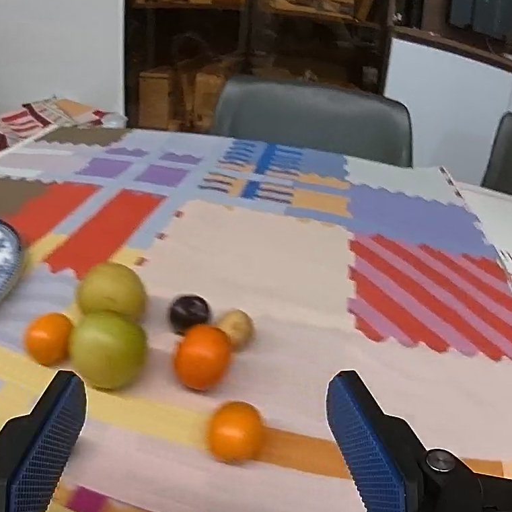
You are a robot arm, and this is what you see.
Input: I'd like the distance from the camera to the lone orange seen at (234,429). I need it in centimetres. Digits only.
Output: 20.4
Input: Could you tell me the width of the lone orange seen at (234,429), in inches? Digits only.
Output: 1.3
